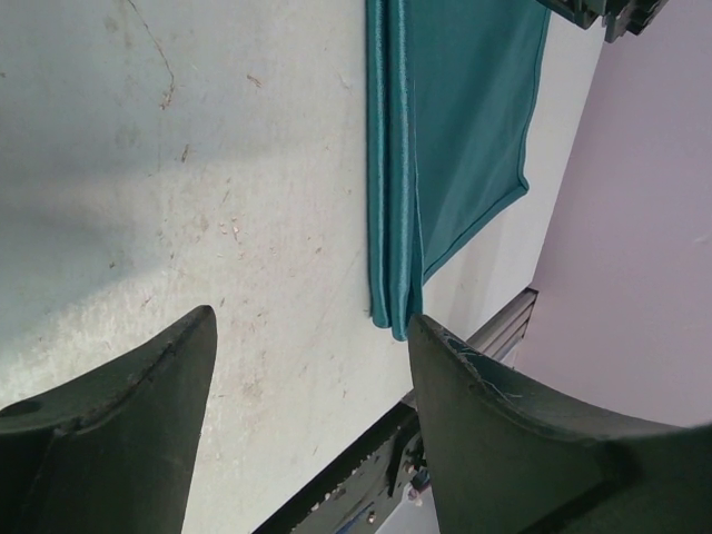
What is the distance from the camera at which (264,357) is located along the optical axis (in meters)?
0.22

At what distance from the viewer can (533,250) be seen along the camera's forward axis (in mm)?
634

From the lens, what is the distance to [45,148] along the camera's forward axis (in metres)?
0.12

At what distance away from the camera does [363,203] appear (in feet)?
0.83

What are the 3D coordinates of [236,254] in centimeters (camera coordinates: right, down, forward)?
(-4.8, -0.5, 18.6)

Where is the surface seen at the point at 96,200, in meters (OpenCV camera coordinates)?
(-0.075, -0.019, 0.131)

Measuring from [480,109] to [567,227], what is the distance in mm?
424

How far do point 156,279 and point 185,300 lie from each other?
0.66 inches

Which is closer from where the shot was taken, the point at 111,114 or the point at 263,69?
the point at 111,114

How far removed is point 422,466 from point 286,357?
0.972ft

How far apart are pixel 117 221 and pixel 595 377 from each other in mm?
744

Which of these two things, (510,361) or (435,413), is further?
(510,361)

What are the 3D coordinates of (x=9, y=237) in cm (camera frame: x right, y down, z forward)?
(-8.9, -0.8, 11.5)

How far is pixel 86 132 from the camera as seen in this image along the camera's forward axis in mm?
123

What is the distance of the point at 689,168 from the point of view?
1.964ft

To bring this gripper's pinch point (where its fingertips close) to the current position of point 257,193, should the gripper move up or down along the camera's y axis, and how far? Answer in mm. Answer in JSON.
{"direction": "up", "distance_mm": 47}

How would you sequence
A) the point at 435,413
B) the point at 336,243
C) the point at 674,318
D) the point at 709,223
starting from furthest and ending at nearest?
1. the point at 674,318
2. the point at 709,223
3. the point at 336,243
4. the point at 435,413

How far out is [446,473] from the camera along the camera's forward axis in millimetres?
108

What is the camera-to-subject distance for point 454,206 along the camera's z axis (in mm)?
347

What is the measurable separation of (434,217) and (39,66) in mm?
246

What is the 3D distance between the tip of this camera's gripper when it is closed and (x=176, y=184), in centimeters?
6.4

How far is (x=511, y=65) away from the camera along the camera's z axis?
13.89 inches

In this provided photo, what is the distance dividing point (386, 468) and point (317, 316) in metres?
0.23

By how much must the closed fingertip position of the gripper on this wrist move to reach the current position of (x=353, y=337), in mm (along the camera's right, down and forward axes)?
(11, 25, 146)

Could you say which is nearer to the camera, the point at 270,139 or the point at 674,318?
the point at 270,139

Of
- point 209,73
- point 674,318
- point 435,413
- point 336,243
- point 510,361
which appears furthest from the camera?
point 510,361

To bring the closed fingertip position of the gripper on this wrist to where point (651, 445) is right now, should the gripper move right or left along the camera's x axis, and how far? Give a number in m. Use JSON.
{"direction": "right", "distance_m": 0.041}
